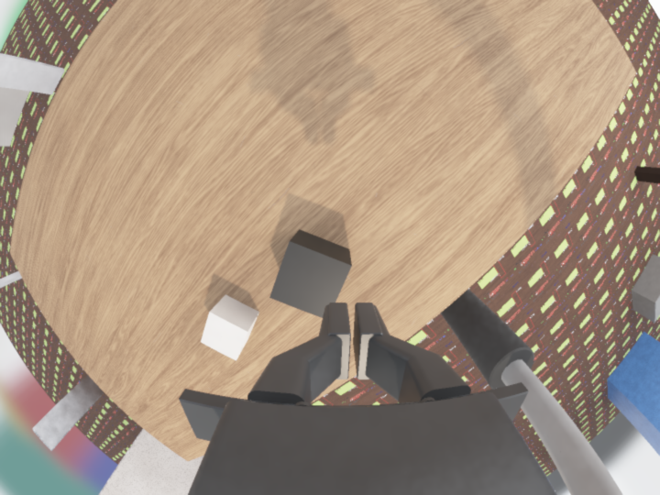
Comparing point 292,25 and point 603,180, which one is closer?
point 292,25

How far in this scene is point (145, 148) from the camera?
0.921 feet

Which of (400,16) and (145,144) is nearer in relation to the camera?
(400,16)

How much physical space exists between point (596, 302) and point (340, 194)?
2.042 metres

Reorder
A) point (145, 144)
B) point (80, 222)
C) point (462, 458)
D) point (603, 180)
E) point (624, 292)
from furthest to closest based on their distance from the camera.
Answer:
1. point (624, 292)
2. point (603, 180)
3. point (80, 222)
4. point (145, 144)
5. point (462, 458)

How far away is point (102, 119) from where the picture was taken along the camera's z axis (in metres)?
0.269

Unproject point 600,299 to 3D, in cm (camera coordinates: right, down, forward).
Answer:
(186.7, 35.7, 113.9)

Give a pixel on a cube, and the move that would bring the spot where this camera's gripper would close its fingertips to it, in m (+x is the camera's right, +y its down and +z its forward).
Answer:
(311, 273), offset (-0.028, -0.015, 0.113)

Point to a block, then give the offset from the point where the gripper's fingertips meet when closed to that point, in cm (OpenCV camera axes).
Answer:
(229, 326), offset (-12.4, 5.0, 14.5)

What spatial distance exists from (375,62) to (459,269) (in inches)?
10.48

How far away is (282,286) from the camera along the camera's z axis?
0.252 m

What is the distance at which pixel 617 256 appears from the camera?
3.481 feet

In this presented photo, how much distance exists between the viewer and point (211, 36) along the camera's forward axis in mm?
243

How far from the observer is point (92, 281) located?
13.19 inches

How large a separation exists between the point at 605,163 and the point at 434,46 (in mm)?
1699

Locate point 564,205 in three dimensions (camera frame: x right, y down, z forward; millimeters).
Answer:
(1236, -220, 1018)

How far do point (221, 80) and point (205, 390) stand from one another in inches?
18.27

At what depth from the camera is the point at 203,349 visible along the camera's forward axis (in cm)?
35.0

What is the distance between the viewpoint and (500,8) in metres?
0.212
